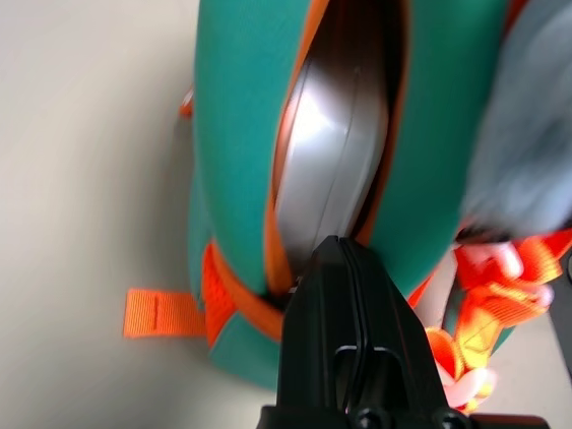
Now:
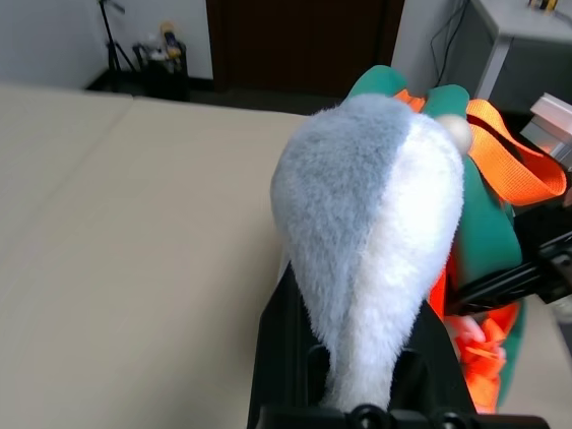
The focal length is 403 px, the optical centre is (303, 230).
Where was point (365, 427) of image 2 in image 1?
on the gripper
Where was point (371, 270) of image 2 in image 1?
moved
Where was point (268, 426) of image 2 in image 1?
on the gripper
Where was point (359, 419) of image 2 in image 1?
on the gripper
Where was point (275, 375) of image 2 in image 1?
on the gripper
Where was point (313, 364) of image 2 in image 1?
on the gripper
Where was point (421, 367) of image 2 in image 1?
on the gripper
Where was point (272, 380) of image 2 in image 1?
on the gripper
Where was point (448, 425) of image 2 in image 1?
on the gripper
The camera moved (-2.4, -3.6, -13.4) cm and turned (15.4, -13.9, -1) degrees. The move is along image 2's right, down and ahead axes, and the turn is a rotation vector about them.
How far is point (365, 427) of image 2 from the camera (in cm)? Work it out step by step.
In image 1: it moves with the camera, so can't triangulate
Estimated depth ≈ 6.2 cm
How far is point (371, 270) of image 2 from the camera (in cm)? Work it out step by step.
In image 1: it moved, so can't triangulate
Estimated depth ≈ 8.2 cm
